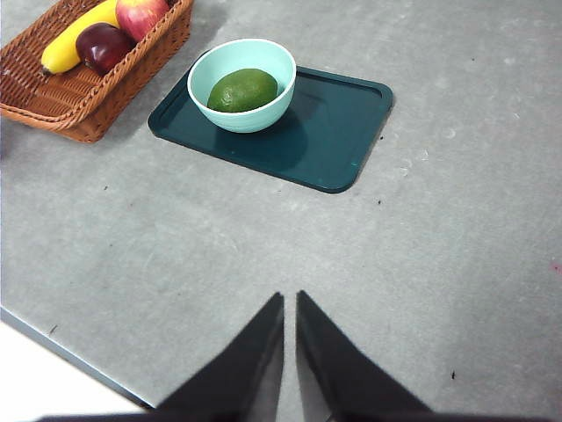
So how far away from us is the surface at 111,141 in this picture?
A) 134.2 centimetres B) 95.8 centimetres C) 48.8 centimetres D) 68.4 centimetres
C
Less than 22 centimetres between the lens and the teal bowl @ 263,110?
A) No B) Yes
A
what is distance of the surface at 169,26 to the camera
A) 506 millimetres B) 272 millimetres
A
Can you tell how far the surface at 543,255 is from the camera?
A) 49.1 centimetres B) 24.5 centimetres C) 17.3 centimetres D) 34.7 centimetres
D
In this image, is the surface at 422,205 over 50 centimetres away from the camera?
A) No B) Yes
A
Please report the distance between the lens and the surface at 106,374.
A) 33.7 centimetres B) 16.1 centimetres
A
